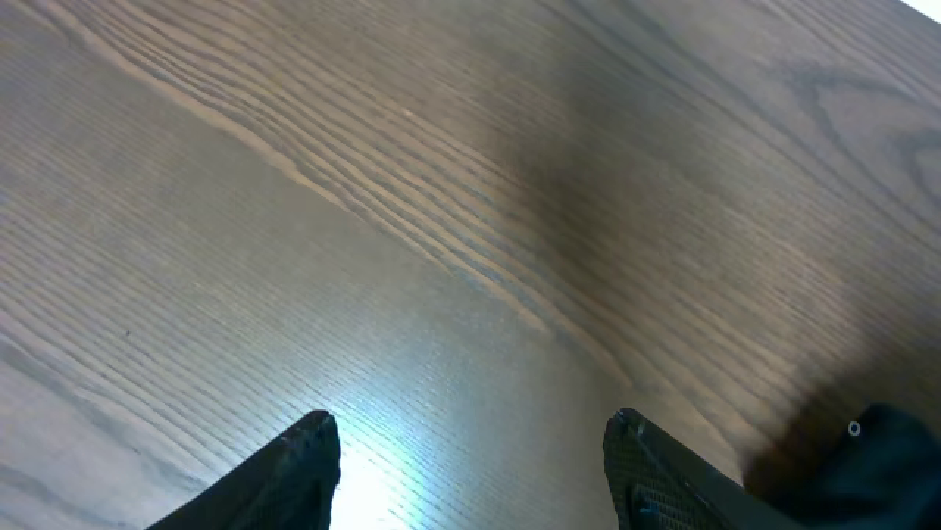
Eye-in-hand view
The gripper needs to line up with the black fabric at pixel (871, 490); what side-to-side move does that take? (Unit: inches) It's 9.4in to the right.
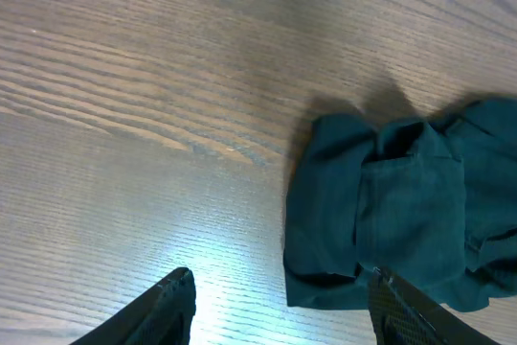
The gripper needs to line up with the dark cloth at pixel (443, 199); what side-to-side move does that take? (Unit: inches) It's 5.0in to the right.
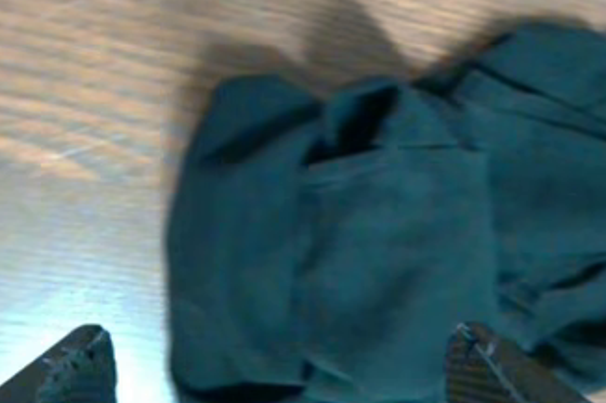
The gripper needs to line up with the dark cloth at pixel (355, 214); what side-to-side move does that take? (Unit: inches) It's 1.2in to the right.
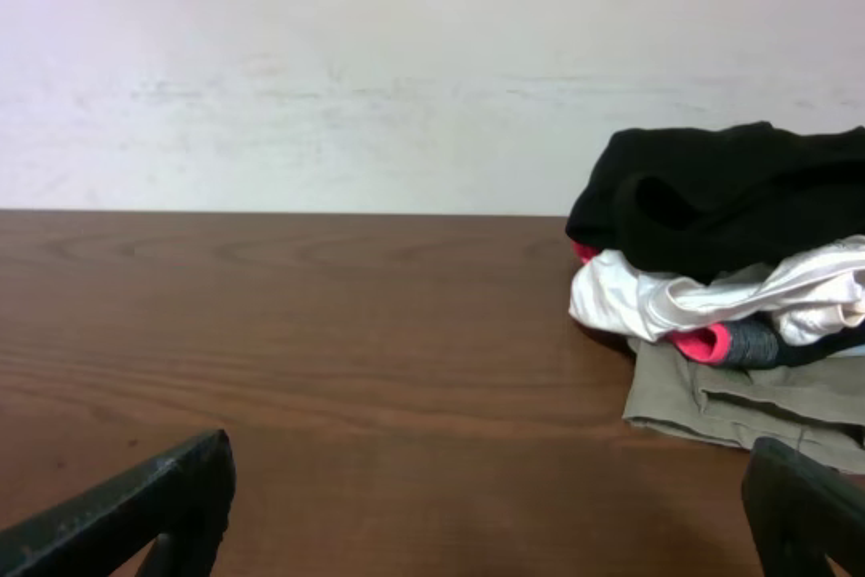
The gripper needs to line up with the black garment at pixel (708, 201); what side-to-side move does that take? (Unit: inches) It's 5.1in to the right.
